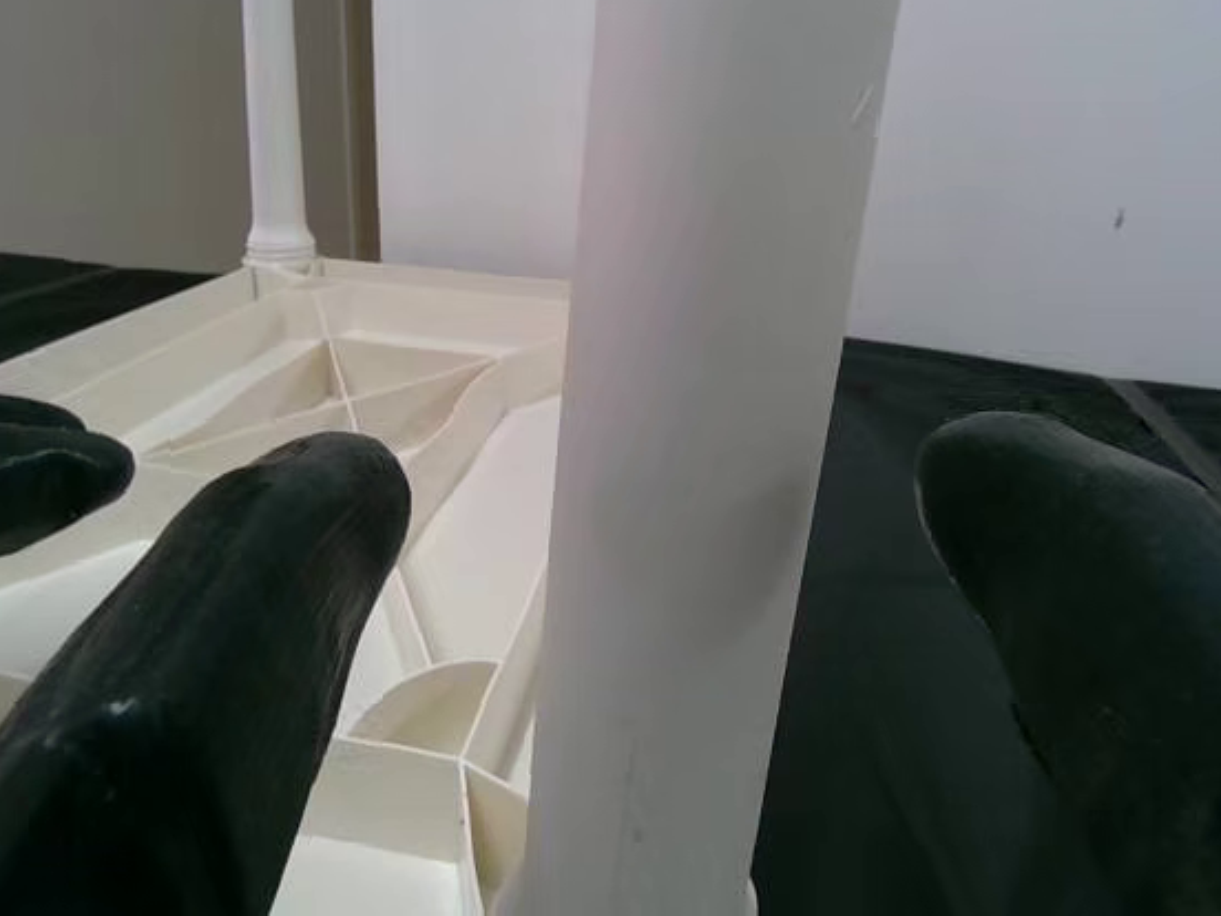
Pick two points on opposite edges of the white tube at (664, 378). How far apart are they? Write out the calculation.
True size: about 2.8 cm
Edges: (570, 369), (829, 396)
Size in the image = sqrt((829 - 570)^2 + (396 - 369)^2) = 260 px
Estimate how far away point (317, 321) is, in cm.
57.9
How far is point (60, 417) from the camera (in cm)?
20.6
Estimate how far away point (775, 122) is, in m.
0.084
